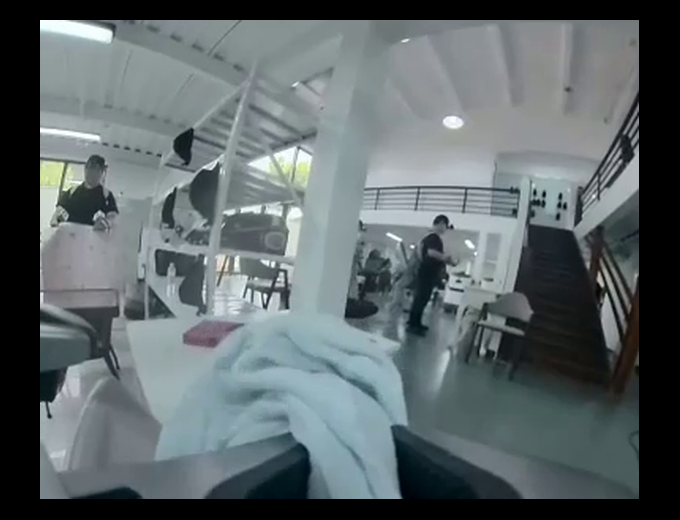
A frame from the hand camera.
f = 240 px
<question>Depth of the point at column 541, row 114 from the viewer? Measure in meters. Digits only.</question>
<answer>5.15</answer>
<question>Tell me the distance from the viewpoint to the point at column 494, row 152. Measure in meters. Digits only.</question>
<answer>6.07</answer>
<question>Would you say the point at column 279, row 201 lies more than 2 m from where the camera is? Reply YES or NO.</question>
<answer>NO</answer>
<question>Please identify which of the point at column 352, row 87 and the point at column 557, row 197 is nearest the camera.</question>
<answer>point at column 352, row 87</answer>
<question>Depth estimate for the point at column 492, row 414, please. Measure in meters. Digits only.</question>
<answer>1.21</answer>
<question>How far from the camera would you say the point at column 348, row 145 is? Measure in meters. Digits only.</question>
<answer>1.27</answer>
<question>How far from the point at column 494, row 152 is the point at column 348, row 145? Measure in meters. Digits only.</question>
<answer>7.04</answer>
